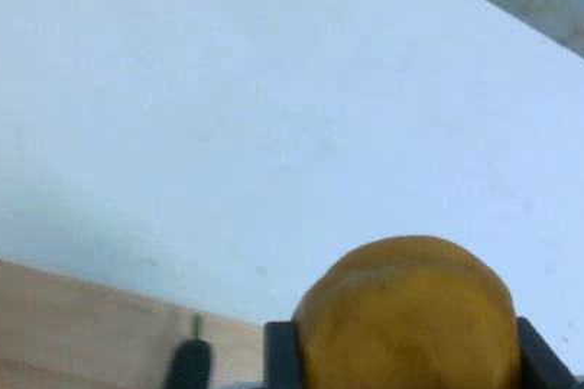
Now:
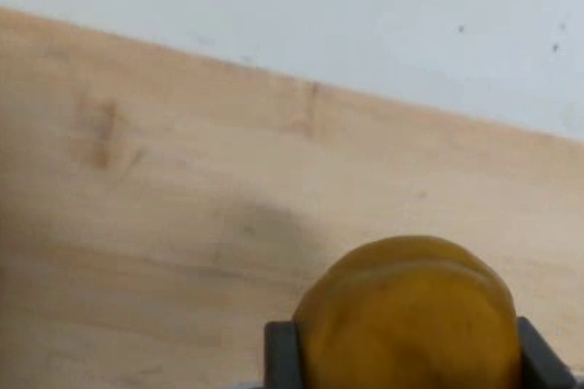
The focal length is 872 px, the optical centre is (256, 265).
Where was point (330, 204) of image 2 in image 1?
out of view
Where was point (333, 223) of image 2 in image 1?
out of view
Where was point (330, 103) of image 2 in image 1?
hidden
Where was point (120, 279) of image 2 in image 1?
out of view
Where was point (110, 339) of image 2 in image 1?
out of view
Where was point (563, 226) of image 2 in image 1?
out of view
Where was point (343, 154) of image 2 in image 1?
out of view
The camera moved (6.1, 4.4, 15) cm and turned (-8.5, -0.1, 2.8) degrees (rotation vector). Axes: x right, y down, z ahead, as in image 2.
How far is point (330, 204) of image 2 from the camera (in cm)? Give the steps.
Match in image 1: out of view, so can't triangulate
Estimated depth ≈ 28.8 cm
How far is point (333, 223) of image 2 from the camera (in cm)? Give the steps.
Match in image 1: out of view, so can't triangulate
Estimated depth ≈ 28.7 cm
